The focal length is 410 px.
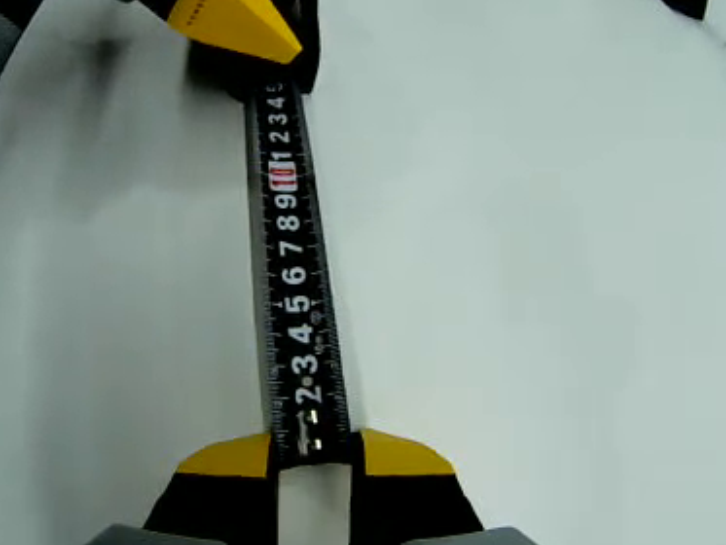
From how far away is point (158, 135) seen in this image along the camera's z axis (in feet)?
0.540

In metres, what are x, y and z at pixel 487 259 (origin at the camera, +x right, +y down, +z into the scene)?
(0.047, -0.004, 0.152)

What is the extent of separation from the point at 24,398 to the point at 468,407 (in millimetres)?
172

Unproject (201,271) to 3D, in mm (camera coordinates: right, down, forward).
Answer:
(-60, 0, 145)

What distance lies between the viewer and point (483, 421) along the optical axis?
0.440ft

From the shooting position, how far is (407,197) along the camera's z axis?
15.9cm

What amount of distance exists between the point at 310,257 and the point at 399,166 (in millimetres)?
61

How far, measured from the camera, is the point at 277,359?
116 mm

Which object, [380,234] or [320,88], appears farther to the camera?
[320,88]

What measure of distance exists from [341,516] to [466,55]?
8.49 inches

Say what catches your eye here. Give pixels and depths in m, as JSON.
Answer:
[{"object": "blade", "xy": [287, 261], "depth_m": 0.126}]

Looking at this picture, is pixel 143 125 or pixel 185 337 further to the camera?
pixel 143 125

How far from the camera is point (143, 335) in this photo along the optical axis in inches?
5.33

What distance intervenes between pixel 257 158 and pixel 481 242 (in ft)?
0.296

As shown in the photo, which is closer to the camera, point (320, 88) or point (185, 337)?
point (185, 337)

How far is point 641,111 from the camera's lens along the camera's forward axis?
0.619 ft

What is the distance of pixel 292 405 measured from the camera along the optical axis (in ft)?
0.368

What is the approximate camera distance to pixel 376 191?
0.521 ft
